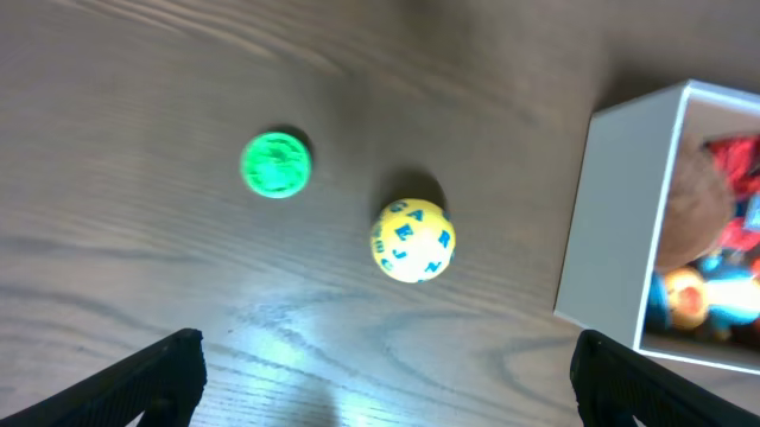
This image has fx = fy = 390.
(1) Measuring in pixels up from the bottom edge of the photo, is the green round toy located at (276, 159) at a lesser height than the ball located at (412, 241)?
Solution: No.
(2) For the brown plush toy located at (701, 208) to have a smaller x coordinate than the green round toy located at (276, 159), which way must the x-axis increase across the image: left or right?
Solution: Left.
(3) To nest the ball onto the brown plush toy located at (701, 208), which horizontal direction must the ball move as the camera sees it: left or right?
Solution: Right.
(4) Suppose the ball and the green round toy located at (276, 159) swapped spots. In the image, which side of the green round toy located at (276, 159) would the ball then be on: left or right?
Solution: Left.
